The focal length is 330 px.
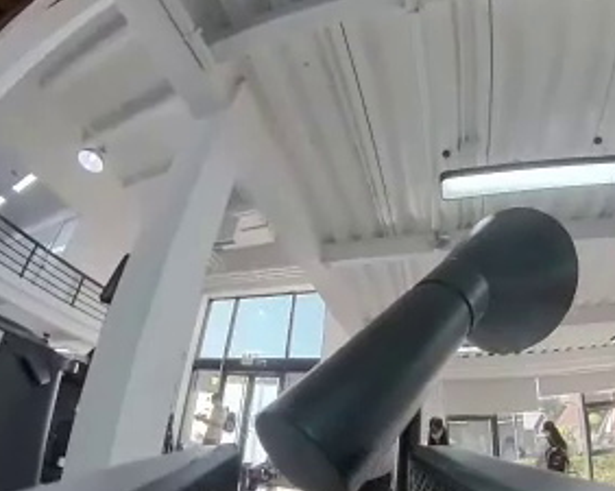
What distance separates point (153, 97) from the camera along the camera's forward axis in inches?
199.89

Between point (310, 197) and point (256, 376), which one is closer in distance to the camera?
point (310, 197)

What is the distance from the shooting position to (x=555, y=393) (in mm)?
4717

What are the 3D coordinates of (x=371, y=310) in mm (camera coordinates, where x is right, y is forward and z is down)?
(864, 4295, 874)

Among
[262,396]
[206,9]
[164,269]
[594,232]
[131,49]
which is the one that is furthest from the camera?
[262,396]

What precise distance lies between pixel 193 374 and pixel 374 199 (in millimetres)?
7079

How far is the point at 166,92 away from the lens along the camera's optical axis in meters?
4.997

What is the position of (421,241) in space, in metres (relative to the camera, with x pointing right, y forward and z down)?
(0.972, 2.715, -0.050)

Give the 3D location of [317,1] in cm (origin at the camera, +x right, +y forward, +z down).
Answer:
(3.1, 134.2, -110.8)

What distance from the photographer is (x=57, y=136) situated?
5.559 metres

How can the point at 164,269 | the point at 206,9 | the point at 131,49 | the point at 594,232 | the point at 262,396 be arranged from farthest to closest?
the point at 262,396, the point at 131,49, the point at 594,232, the point at 206,9, the point at 164,269

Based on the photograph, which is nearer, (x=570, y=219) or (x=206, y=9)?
(x=206, y=9)

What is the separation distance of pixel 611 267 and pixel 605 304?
3.745 feet

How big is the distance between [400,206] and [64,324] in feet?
23.829

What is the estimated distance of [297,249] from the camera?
9.050 ft

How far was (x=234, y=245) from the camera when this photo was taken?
7.779 m

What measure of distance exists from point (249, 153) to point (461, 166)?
4.626 ft

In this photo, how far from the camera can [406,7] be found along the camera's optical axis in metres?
1.213

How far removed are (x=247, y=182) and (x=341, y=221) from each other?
0.944 metres

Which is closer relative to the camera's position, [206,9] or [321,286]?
[206,9]

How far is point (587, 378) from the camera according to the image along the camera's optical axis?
15.096 feet

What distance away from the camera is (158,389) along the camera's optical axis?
0.992 m

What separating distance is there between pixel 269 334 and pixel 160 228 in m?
6.566
